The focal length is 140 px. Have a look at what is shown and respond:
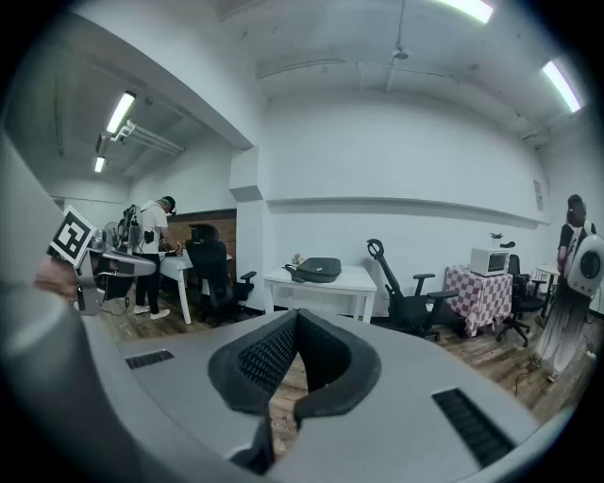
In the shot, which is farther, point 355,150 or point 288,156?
point 288,156

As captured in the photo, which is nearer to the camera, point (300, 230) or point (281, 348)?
point (281, 348)

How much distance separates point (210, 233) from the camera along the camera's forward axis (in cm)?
111.8

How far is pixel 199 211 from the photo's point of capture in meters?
2.006

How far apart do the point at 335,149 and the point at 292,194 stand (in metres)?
0.733

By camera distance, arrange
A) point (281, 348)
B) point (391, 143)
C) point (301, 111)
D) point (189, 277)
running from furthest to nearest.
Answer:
point (189, 277)
point (301, 111)
point (391, 143)
point (281, 348)

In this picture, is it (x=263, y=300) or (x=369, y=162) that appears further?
(x=263, y=300)

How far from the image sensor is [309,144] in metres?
1.526

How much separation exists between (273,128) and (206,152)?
4.293ft

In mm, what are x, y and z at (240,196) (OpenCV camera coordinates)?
(-754, -537, 1666)

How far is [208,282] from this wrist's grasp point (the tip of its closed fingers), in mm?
1401

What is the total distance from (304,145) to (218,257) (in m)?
1.547

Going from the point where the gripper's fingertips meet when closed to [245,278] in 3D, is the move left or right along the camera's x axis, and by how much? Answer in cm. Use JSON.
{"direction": "left", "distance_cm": 55.7}

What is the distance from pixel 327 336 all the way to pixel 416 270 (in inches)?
75.74

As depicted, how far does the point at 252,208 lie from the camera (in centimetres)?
168.3

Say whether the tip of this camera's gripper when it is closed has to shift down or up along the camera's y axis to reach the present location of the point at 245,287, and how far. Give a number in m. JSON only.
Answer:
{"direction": "down", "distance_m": 0.465}

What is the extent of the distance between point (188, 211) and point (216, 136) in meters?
1.398

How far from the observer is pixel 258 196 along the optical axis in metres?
1.625

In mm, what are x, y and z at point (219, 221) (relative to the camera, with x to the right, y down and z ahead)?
(-1268, -287, 2047)

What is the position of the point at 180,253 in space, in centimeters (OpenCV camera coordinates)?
(-154.2, 17.7, 151.6)

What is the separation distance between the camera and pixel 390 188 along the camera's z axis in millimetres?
1326

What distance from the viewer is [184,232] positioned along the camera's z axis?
2.268 m

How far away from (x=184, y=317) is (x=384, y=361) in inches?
80.38

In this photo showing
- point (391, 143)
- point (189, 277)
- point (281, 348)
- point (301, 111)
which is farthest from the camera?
point (189, 277)

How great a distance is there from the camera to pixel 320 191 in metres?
1.511

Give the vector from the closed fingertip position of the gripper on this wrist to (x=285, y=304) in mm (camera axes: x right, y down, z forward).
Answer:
(-195, 814, 1701)

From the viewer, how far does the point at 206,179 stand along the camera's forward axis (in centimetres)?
195.8
